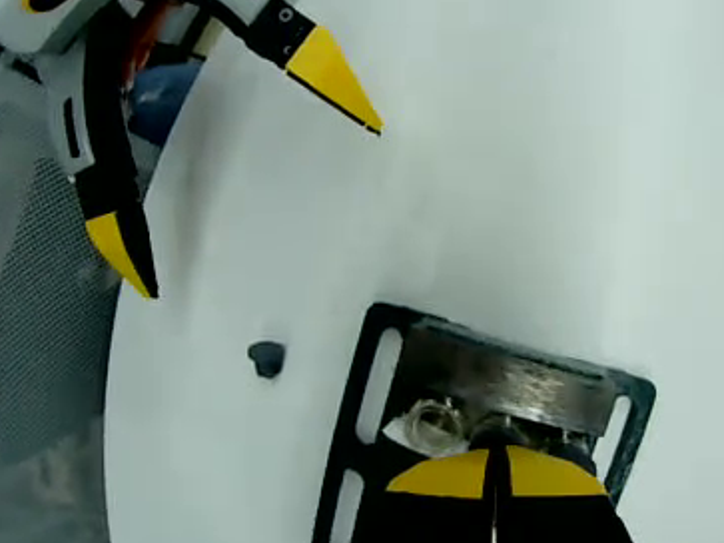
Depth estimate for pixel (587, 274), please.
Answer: 16.8 centimeters.
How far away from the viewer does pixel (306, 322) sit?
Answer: 21.0 centimeters.
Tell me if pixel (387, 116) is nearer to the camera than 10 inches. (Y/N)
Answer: Y.
